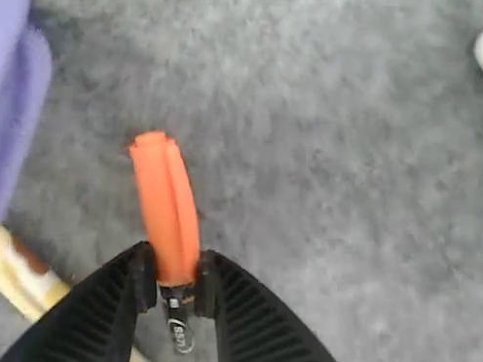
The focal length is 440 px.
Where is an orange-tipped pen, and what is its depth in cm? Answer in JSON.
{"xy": [165, 191], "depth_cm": 11.7}
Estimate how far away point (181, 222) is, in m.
0.117
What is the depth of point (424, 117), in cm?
11.8
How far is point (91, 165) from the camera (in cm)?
12.3
